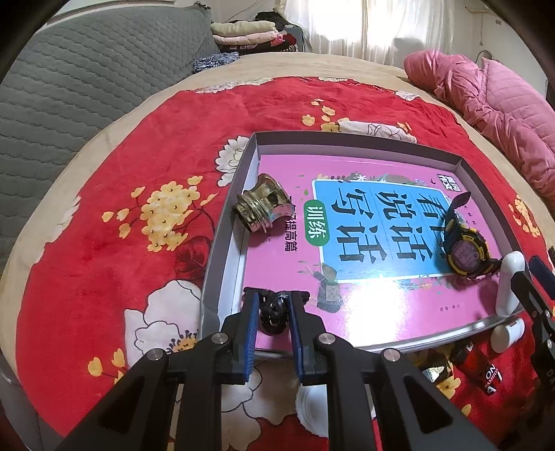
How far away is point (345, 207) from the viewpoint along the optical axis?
0.609 ft

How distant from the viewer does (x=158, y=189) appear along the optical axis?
209 millimetres

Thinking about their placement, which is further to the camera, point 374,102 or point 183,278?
point 374,102

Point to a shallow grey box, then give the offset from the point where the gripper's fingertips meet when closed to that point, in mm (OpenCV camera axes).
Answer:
(222, 243), offset (-36, -34, 14)

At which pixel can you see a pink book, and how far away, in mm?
[364,302], 134 mm

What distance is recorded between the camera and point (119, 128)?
0.398 m

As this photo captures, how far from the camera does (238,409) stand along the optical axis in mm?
95

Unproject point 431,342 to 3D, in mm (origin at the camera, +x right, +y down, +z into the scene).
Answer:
(90, 57, 88)

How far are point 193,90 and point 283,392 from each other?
2.342 feet

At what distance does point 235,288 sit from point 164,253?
0.081 meters

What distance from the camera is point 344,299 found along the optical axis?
0.450 ft

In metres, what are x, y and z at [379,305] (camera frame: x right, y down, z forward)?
(0.073, 0.044, 0.132)

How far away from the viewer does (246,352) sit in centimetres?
7.2

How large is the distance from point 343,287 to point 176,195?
187 millimetres

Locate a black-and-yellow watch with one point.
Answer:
[467, 248]

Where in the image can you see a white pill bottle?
[506, 333]

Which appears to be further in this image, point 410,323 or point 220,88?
point 220,88

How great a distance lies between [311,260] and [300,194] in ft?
0.238

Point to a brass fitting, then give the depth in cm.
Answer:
(262,203), 14.9 cm

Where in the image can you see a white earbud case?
(508, 283)

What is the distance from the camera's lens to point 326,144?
22.9cm

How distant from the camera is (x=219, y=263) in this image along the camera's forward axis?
0.448 ft

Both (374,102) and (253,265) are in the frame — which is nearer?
(253,265)
